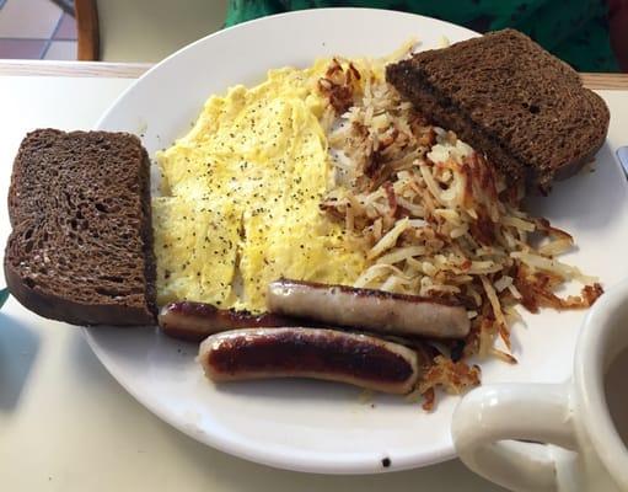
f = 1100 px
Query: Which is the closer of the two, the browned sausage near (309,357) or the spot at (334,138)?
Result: the browned sausage near (309,357)
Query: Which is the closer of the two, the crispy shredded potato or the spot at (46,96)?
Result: the crispy shredded potato
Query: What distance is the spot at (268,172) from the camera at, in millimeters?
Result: about 550 mm
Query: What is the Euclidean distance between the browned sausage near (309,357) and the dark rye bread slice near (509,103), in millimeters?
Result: about 180 mm
